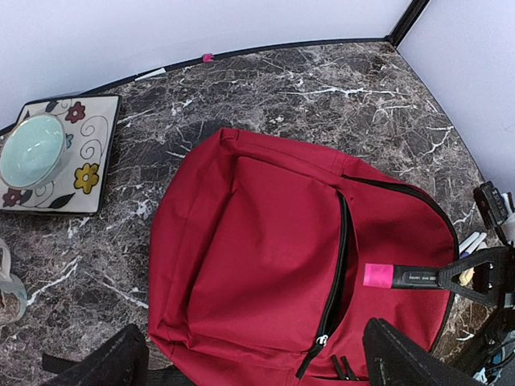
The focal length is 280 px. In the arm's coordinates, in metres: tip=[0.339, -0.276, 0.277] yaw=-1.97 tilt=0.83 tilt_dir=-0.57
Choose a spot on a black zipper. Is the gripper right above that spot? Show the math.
Black zipper: at (326, 327)
Going straight down, the gripper lands at: (223, 316)
Offset right in the image ≈ 0.115 m
Offset up in the image ≈ -0.019 m
Image right, in the arm's axes = (cos(yaw), sin(yaw)) = (cos(-1.97), sin(-1.97)) = (-0.389, -0.921)
Image up, in the arm's axes = (-sin(yaw), cos(yaw)) = (0.921, -0.389)
Move = offset right · image right + offset up · image up = 0.115 · (-0.389, -0.921) + (-0.019) · (0.921, -0.389) = (-0.062, -0.099) m
New position = tip + move = (0.339, -0.276) + (-0.062, -0.099) = (0.277, -0.375) m
Distance to move = √((-0.062)² + (-0.099)²) = 0.117 m
Lined up (within 0.02 m)? 0.117 ≥ 0.02, so no
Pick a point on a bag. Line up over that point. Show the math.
Bag: at (270, 224)
Going straight down, the gripper lands at: (223, 316)
Offset right in the image ≈ 0.055 m
Offset up in the image ≈ 0.106 m
Image right, in the arm's axes = (cos(yaw), sin(yaw)) = (cos(-1.97), sin(-1.97)) = (-0.389, -0.921)
Image up, in the arm's axes = (-sin(yaw), cos(yaw)) = (0.921, -0.389)
Move = offset right · image right + offset up · image up = 0.055 · (-0.389, -0.921) + 0.106 · (0.921, -0.389) = (0.076, -0.092) m
New position = tip + move = (0.339, -0.276) + (0.076, -0.092) = (0.415, -0.368) m
Distance to move = √(0.076² + (-0.092)²) = 0.119 m
Lined up already (within 0.02 m)? 0.119 ≥ 0.02, so no
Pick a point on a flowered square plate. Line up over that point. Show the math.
Flowered square plate: at (88, 117)
Going straight down, the gripper lands at: (223, 316)
Offset right in the image ≈ -0.229 m
Offset up in the image ≈ 0.285 m
Image right, in the arm's axes = (cos(yaw), sin(yaw)) = (cos(-1.97), sin(-1.97)) = (-0.389, -0.921)
Image up, in the arm's axes = (-sin(yaw), cos(yaw)) = (0.921, -0.389)
Move = offset right · image right + offset up · image up = -0.229 · (-0.389, -0.921) + 0.285 · (0.921, -0.389) = (0.352, 0.100) m
New position = tip + move = (0.339, -0.276) + (0.352, 0.100) = (0.691, -0.176) m
Distance to move = √(0.352² + 0.100²) = 0.366 m
Lined up already (within 0.02 m)? 0.366 ≥ 0.02, so no
